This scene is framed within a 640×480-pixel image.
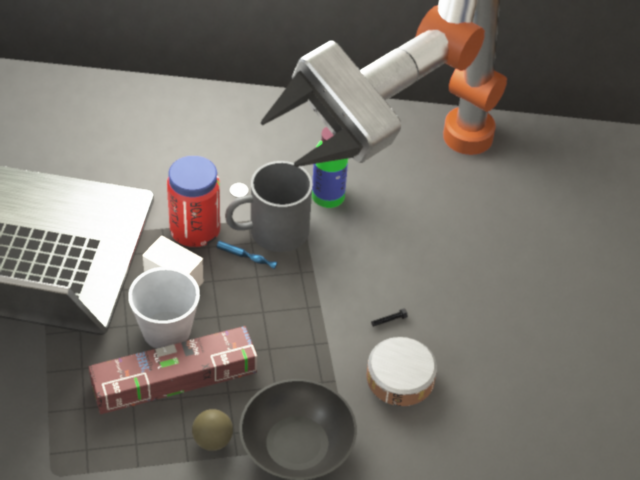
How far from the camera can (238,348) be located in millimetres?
1625

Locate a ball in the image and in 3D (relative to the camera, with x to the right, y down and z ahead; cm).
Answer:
(212,430), at (-12.5, 22.2, 154.1)

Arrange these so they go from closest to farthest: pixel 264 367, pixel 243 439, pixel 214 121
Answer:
pixel 243 439
pixel 264 367
pixel 214 121

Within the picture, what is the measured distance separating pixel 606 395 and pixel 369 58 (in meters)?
0.676

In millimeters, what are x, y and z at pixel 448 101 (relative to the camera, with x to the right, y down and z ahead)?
(203, -219, 2095)

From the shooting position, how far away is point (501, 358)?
1.680 m

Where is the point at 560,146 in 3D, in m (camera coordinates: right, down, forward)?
(0.350, -0.136, 1.926)

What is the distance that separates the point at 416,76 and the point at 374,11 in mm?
507

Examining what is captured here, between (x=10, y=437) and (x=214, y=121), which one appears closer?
(x=10, y=437)

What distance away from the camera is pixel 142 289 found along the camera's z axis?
165.4 cm

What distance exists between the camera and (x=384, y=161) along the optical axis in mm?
1891

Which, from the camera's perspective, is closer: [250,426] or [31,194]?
[250,426]

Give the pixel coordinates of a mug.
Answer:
(275, 219)

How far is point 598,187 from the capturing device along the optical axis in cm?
187.8

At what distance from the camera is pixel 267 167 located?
5.751 ft

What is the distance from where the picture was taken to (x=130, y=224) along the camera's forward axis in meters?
1.778

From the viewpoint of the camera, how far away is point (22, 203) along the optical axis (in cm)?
179.3

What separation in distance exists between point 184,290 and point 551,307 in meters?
0.480
